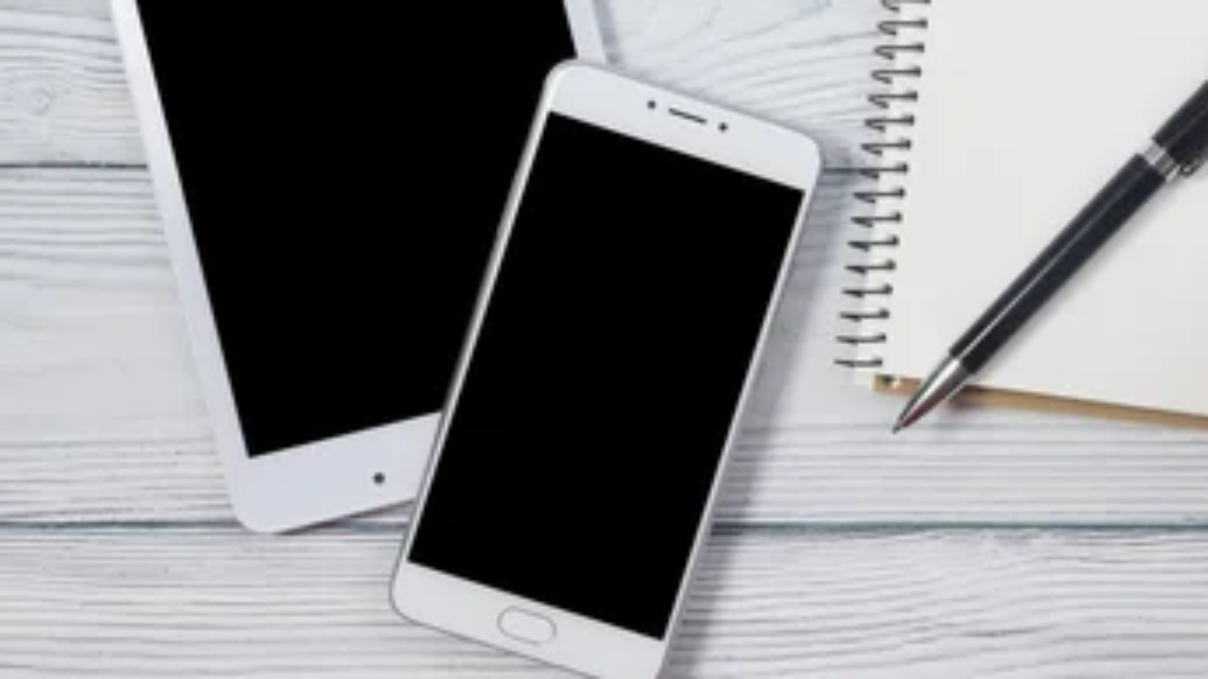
narrower than 3.6 inches, the white smartphone? Write 1 for yes and 0 for no.
Answer: 1
longest dimension the white smartphone
I need it in inches.
Answer: 5.8
